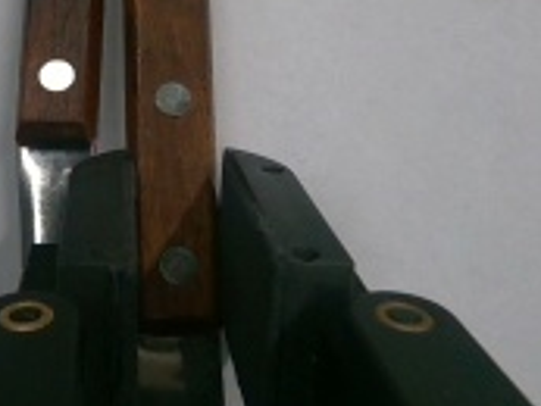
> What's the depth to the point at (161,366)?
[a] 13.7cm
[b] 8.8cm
[b]
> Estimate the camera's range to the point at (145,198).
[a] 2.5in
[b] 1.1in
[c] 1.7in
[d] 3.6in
[d]
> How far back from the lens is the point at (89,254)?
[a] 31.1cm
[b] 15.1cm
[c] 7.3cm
[c]
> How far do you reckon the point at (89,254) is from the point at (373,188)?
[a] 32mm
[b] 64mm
[b]
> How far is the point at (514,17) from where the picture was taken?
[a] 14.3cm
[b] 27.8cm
[a]
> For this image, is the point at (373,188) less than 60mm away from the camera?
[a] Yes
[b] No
[b]
